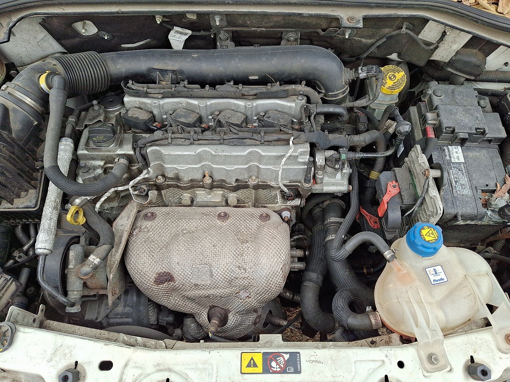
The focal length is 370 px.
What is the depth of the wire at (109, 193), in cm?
77.5
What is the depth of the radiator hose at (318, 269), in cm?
81.6
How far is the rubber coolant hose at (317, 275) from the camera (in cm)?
81.6
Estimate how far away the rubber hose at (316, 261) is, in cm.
81.6
